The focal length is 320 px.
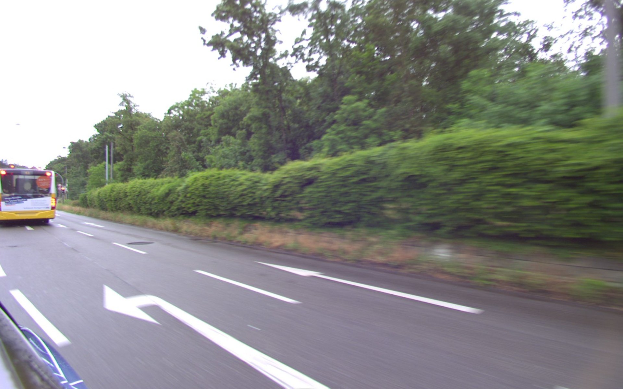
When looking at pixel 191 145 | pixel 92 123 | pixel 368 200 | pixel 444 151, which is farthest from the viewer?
pixel 92 123

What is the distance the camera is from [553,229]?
5355mm

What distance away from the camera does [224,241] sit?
11.3 m

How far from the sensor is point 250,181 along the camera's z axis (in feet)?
35.9

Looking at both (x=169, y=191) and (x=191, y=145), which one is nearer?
(x=169, y=191)

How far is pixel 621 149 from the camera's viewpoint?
4.52 m

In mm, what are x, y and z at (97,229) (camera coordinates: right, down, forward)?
(-10185, 1709, 15752)

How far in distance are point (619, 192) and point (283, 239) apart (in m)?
7.50

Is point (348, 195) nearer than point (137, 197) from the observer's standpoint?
Yes

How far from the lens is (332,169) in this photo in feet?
27.5

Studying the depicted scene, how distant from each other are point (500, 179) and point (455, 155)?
35.8 inches

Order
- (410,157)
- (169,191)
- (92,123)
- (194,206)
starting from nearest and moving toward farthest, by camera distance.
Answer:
(410,157) < (194,206) < (169,191) < (92,123)

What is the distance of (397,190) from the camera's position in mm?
7335

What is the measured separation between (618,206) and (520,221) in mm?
1263

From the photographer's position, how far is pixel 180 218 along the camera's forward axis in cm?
1550

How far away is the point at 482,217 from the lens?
677 centimetres

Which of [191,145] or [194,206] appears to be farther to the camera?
[191,145]

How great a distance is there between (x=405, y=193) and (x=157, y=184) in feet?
48.6

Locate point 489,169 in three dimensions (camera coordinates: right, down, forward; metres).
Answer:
(3.23, -0.41, 5.73)

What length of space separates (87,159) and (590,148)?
91.0 meters

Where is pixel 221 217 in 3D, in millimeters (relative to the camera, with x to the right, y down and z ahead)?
(-3431, 917, 12975)

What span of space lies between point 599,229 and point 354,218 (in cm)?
476

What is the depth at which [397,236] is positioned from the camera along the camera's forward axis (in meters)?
7.26
